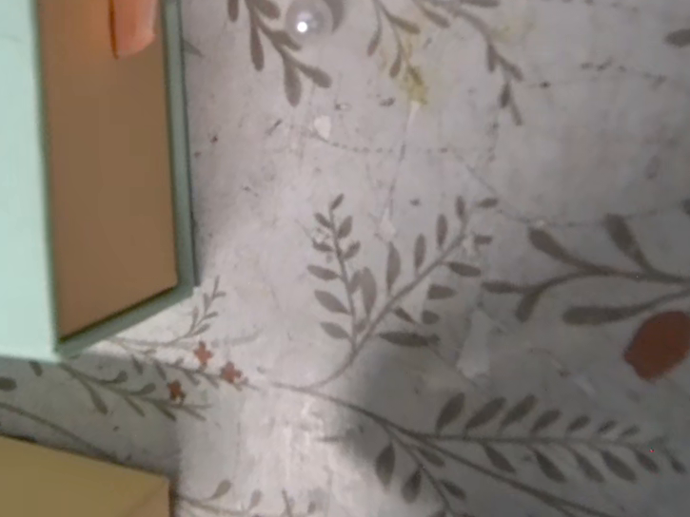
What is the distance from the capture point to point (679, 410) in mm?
98

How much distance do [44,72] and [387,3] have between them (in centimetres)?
5.2

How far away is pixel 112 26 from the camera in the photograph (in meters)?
0.10

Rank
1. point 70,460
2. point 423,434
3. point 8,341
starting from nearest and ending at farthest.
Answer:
point 8,341 < point 423,434 < point 70,460

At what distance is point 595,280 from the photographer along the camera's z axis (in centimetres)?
9.8

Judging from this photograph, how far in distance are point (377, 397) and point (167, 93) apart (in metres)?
0.06

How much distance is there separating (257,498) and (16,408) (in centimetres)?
6.0

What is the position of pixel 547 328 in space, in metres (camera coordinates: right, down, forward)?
(0.031, 0.010, 0.102)

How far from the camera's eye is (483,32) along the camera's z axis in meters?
0.10

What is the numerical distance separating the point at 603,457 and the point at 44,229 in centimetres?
8.8

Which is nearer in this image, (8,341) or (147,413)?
(8,341)

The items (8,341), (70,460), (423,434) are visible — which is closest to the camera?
(8,341)

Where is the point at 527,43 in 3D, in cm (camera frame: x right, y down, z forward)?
(2.7, -3.0, 9.4)

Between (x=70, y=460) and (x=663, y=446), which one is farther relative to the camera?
(x=70, y=460)

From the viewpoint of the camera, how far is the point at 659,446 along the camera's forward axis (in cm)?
10.0

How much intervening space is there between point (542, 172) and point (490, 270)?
0.054ft

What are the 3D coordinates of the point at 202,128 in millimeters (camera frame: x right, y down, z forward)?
(-26, -22, 115)

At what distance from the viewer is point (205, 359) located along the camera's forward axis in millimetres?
123

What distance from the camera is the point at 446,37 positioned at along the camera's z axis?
0.10 meters

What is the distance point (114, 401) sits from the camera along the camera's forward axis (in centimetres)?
13.2

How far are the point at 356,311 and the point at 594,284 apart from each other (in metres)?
0.04

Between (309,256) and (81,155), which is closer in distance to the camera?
(81,155)

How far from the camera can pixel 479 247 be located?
4.04 inches
